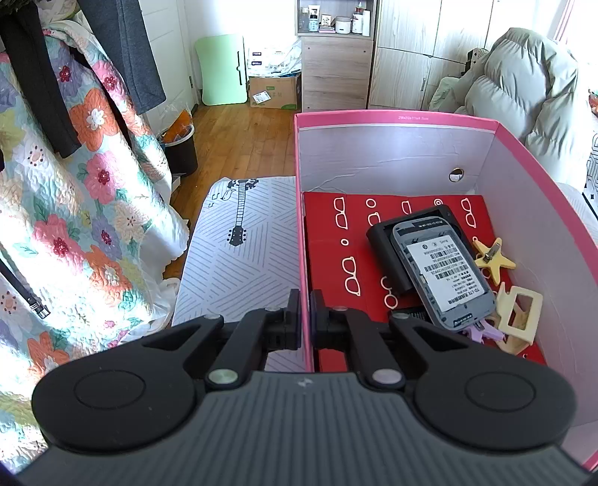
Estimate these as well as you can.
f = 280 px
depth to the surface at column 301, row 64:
1.551 m.
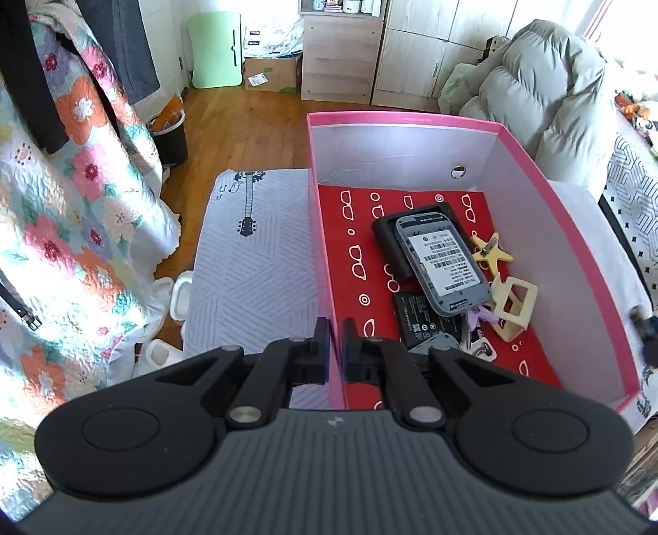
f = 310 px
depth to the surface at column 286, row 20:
1.429 m.
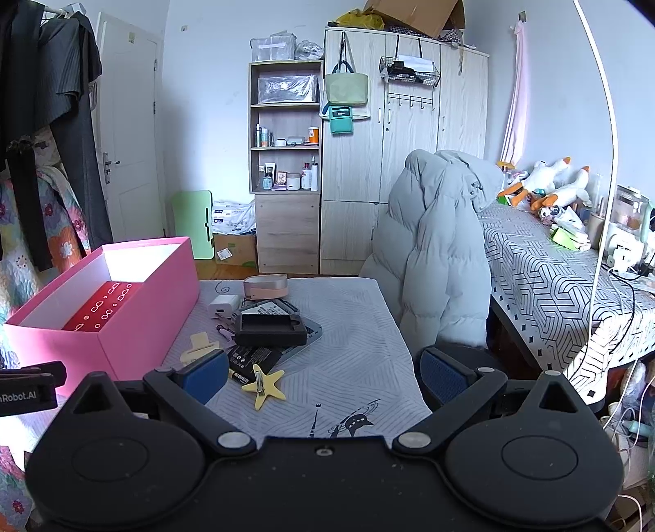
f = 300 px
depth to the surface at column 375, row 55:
1.484 m.
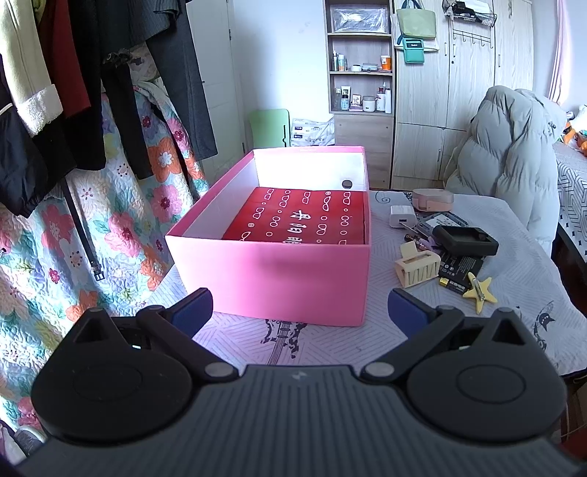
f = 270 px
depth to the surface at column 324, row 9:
1.447 m.
